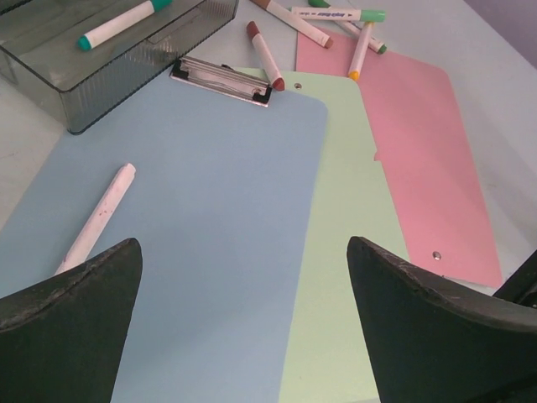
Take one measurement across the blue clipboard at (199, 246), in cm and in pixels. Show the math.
Real span ≈ 21.8 cm
Edges: (13, 213), (300, 264)
Span in pixels = √((300 - 13)² + (264 - 213)²) = 291 px
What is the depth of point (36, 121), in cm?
29.6
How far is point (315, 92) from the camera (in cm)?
37.9
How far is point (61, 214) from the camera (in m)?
0.265
